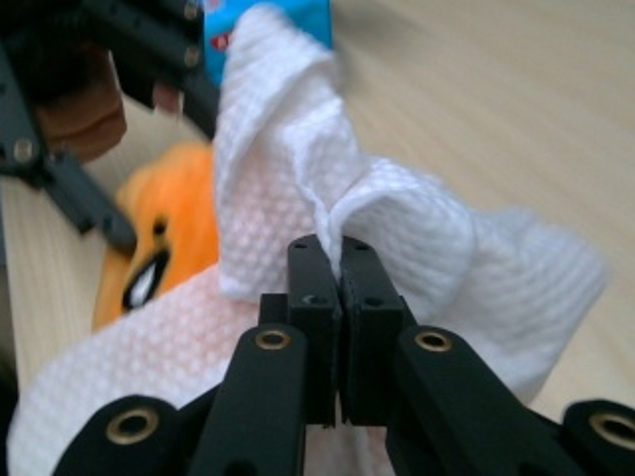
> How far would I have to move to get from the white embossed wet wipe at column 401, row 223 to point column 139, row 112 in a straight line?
30.0cm
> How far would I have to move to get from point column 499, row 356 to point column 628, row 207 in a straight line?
21.0cm
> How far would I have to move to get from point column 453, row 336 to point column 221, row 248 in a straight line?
6.1cm
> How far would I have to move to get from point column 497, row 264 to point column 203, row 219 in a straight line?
7.8cm
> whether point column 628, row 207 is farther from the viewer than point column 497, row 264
Yes
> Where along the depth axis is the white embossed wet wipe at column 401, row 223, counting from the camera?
10.1cm
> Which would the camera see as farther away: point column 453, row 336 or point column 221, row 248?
Point column 221, row 248
